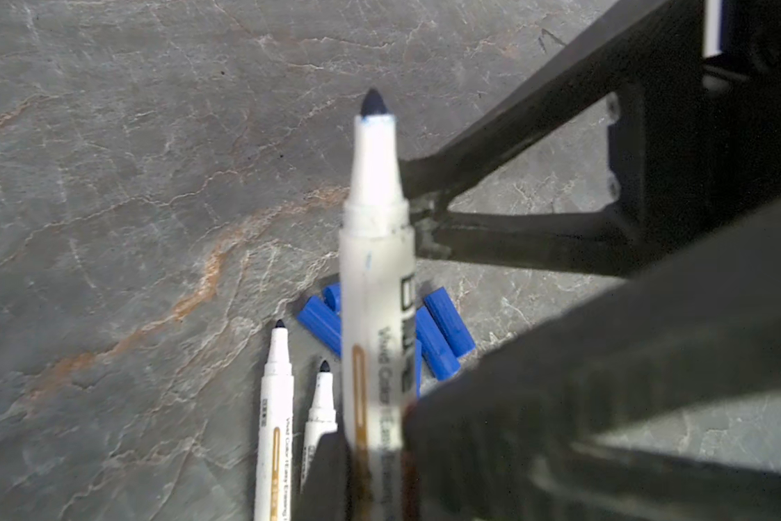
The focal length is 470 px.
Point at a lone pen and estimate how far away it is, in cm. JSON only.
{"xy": [372, 252], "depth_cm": 7.9}
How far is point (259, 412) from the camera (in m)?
0.199
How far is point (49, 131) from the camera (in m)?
0.207
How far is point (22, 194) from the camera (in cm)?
19.3
